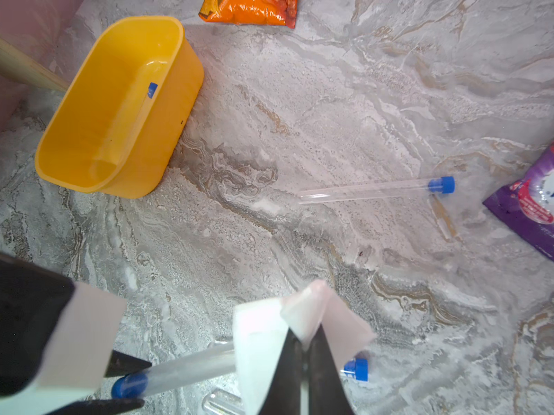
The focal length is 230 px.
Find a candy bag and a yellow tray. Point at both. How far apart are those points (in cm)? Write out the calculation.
Candy bag: at (226, 13), depth ≈ 35.2 cm
Yellow tray: at (108, 141), depth ≈ 36.9 cm
Gap across the image ≈ 26.1 cm
Depth gap = 36.9 - 35.2 = 1.7 cm
Distance = √(gap across the image² + depth gap²) = √(26.1² + 1.7²) = 26.2 cm
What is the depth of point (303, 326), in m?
0.082
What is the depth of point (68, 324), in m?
0.074
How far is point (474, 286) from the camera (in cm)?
20.9
